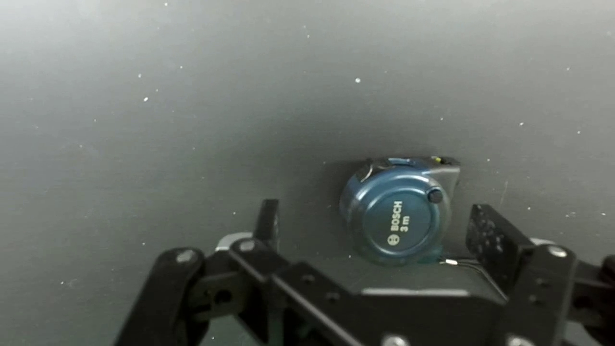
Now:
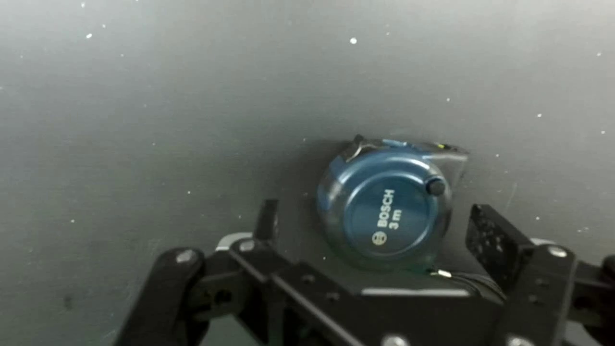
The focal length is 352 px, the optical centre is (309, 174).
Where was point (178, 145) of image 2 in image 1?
[223, 177]
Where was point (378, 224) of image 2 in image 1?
[391, 228]
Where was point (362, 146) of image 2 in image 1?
[373, 167]
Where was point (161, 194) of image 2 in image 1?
[212, 216]
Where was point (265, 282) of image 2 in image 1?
on the gripper
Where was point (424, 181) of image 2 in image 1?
[425, 192]
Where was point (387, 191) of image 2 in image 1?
[396, 202]
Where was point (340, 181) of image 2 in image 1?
[357, 198]
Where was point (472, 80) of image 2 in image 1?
[461, 101]
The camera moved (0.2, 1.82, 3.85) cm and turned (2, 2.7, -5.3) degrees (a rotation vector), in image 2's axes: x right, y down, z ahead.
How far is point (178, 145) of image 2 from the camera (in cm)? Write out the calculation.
In image 1: (223, 177)
Lens distortion: small
Without the rotation = (223, 177) rotated by (-2, -2.7, 5.3) degrees = (205, 181)
Disparity in y = 181 - 145 = 36 px
Pixels from centre = 181 - 174 = 7 px
Depth = (focal length * move down - pixels from centre * move ahead) / disparity = (352 * 1.82 - 7 * 3.85) / 36 = (640.64 - 26.95) / 36 = 613.69 / 36 = 17.0 cm
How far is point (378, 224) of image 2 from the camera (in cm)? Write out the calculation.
In image 1: (391, 228)
Lens distortion: small
Without the rotation = (391, 228) rotated by (-2, -2.7, 5.3) degrees = (368, 247)
Disparity in y = 247 - 224 = 23 px
Pixels from centre = 247 - 174 = 73 px
Depth = (focal length * move down - pixels from centre * move ahead) / disparity = (352 * 1.82 - 73 * 3.85) / 23 = (640.64 - 281.05) / 23 = 359.59 / 23 = 15.6 cm
